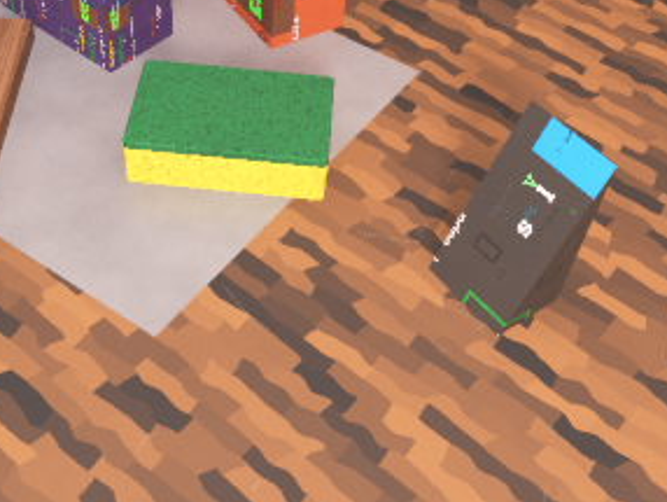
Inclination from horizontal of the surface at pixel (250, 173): 89°
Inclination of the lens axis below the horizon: 49°
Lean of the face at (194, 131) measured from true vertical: 90°
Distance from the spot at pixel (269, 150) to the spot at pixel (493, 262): 0.134 m
